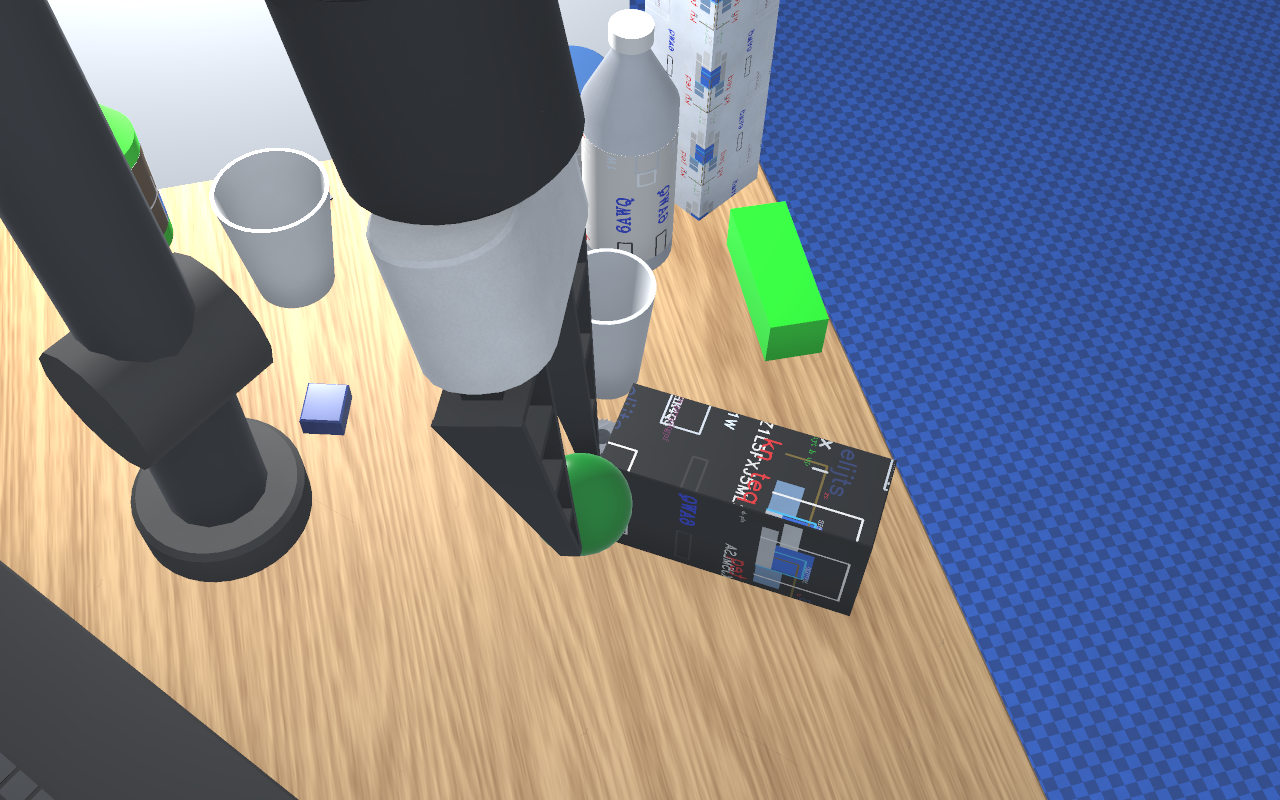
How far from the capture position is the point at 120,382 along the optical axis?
2.271 ft

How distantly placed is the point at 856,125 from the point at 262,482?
184.6cm

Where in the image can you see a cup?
[273,202]

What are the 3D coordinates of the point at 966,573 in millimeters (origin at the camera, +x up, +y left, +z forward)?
(-255, -480, 1929)

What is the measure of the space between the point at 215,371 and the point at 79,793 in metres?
0.26

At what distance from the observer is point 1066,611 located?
1896mm

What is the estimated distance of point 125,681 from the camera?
797 millimetres

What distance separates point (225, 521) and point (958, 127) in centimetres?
194.8

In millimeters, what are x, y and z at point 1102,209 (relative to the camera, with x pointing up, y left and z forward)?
(343, -832, 2360)

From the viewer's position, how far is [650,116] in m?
0.89

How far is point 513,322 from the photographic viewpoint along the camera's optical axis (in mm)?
369

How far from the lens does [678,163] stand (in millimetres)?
1014

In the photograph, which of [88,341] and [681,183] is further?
[681,183]

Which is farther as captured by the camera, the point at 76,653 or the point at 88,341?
the point at 76,653

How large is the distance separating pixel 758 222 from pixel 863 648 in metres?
0.34

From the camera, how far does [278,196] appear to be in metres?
0.97

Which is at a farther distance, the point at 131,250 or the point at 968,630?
the point at 968,630

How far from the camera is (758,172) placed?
3.525ft
